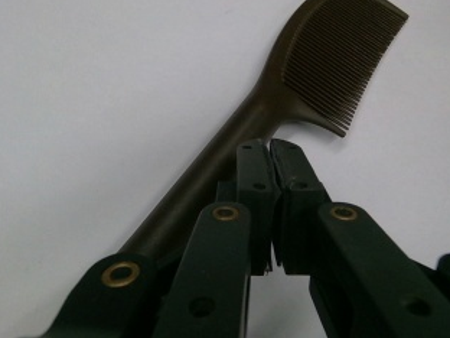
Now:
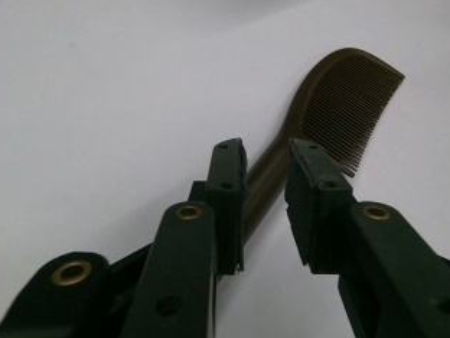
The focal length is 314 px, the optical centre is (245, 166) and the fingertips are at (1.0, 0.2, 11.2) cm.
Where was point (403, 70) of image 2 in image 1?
[406, 8]
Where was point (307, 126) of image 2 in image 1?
[291, 77]
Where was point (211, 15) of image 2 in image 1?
out of view
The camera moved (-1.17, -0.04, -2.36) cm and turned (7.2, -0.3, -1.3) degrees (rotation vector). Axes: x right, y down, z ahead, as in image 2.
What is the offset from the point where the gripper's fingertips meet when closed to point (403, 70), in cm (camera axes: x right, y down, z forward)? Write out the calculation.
Match in image 1: (406, 8)
Lens distortion: small
Without the rotation = (406, 8) rotated by (-7.2, 0.3, 1.3) degrees = (403, 58)
Parallax in y = 58 − 70 = -12 px
Pixels from centre = 58 − 166 = -108 px
Depth = (focal length × move down − pixels from centre × move ahead) / parallax = (314 × (-0.04) − (-108) × (-2.36)) / (-12) = (-12.56 − 254.88) / (-12) = -267.44 / (-12) = 22.3 cm
Right of the camera = (x − centre x) × depth / focal length = (403 − 245) × 22.3 / 314 = 11.2 cm
Down from the camera = (y − centre y) × depth / focal length = (70 − 166) × 22.3 / 314 = -6.8 cm
Offset = (right, down, depth) − fingertips = (11.2, -6.8, 22.3) − (1.0, 0.2, 11.2) = (10.2, -7.0, 11.1) cm
Would the fingertips close on that exact spot? no
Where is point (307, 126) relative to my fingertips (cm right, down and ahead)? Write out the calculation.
Match in image 1: (291, 77)
Lens distortion: small
Without the rotation = (291, 77) rotated by (-7.2, 0.3, 1.3) degrees = (293, 119)
Parallax in x = 293 − 307 = -14 px
Pixels from centre = 293 − 245 = 48 px
Depth = (focal length × move right − pixels from centre × move ahead) / parallax = (314 × (-1.17) − 48 × (-2.36)) / (-14) = (-367.38 − (-113.28)) / (-14) = -254.1 / (-14) = 18.1 cm
Right of the camera = (x − centre x) × depth / focal length = (307 − 245) × 18.1 / 314 = 3.6 cm
Down from the camera = (y − centre y) × depth / focal length = (126 − 166) × 18.1 / 314 = -2.3 cm
Offset = (right, down, depth) − fingertips = (3.6, -2.3, 18.1) − (1.0, 0.2, 11.2) = (2.6, -2.5, 6.9) cm
Would the fingertips close on that exact spot? no
